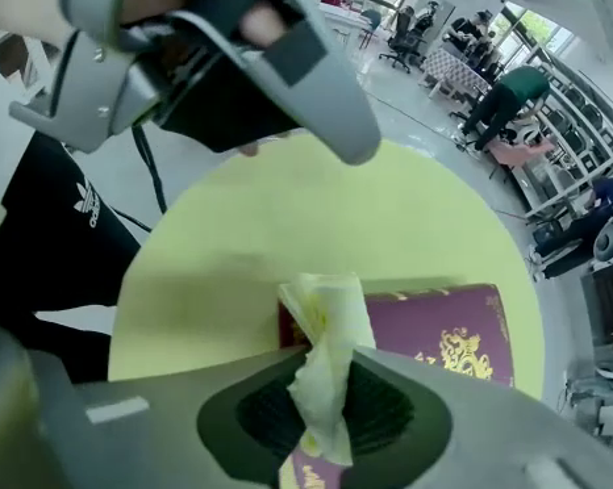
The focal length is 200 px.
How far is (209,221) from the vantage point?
188 millimetres

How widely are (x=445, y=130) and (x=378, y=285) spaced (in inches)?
111.91

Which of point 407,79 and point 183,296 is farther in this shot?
point 407,79

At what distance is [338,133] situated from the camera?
84 millimetres

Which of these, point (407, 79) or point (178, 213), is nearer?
point (178, 213)

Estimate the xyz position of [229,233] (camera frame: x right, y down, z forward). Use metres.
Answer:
(-0.074, -0.011, 0.187)

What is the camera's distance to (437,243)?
0.219 meters

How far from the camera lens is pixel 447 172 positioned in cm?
28.4

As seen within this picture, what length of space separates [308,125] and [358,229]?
14.3 centimetres

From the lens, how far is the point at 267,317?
16.4 cm

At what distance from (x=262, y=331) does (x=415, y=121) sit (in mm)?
2551

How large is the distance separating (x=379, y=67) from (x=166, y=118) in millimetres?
3837

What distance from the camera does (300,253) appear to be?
0.621 feet

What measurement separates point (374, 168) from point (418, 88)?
12.074ft

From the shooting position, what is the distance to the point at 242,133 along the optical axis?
0.363ft

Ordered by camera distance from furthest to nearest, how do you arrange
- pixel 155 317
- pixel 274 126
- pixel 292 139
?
pixel 292 139 → pixel 155 317 → pixel 274 126

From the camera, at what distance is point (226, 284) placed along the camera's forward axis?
16.9 centimetres

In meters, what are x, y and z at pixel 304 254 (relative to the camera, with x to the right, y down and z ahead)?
(-0.002, 0.009, 0.189)

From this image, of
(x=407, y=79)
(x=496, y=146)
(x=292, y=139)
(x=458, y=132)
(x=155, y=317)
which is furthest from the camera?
(x=407, y=79)

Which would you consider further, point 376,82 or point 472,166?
point 376,82

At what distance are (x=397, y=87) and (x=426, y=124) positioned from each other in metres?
0.879

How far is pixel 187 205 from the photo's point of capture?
0.622 ft

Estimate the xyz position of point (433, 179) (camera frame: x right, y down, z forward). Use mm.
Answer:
(198, -105, 267)
